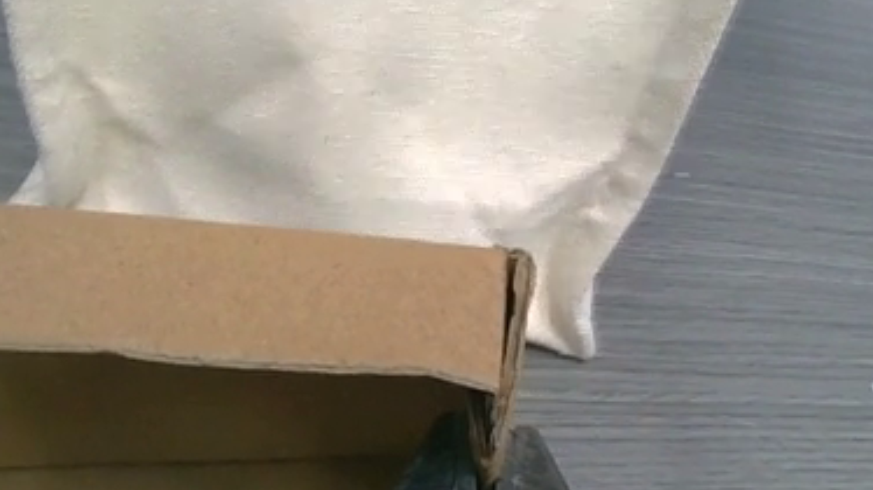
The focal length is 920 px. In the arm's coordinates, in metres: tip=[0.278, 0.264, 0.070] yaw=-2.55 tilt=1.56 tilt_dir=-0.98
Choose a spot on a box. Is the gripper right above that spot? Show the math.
Box: at (12, 397)
Going straight down, the gripper lands at: (488, 450)
Offset right in the picture ≈ -0.080 m
Offset up in the picture ≈ 0.009 m
Picture right, in the arm's axes = (cos(yaw), sin(yaw)) = (cos(-2.55), sin(-2.55)) = (-0.830, -0.558)
Picture up, in the arm's axes = (-sin(yaw), cos(yaw)) = (0.558, -0.830)
Move = offset right * picture right + offset up * picture up = -0.080 * (-0.830, -0.558) + 0.009 * (0.558, -0.830) = (0.071, 0.037) m
New position = tip + move = (0.278, 0.264) + (0.071, 0.037) = (0.349, 0.301) m
Length of the move = sqrt(0.071^2 + 0.037^2) = 0.080 m
Lined up (within 0.02 m)? 0.080 >= 0.02, so no
